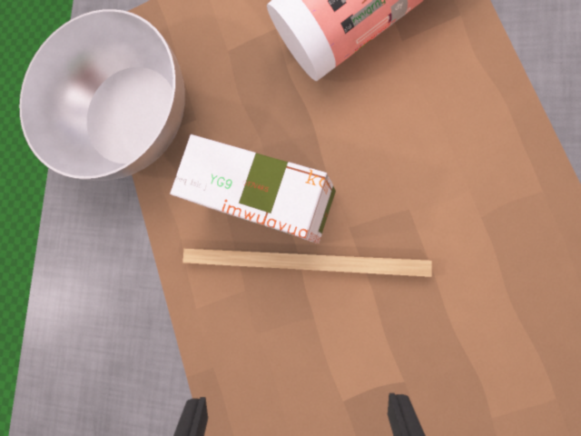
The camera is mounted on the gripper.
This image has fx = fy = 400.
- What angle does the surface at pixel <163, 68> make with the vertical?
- around 43 deg
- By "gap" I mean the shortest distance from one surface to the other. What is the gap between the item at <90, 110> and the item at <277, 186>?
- around 2.5 cm
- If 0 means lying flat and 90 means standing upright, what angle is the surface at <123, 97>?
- around 0 deg
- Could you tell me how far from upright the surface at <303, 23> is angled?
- around 70 deg
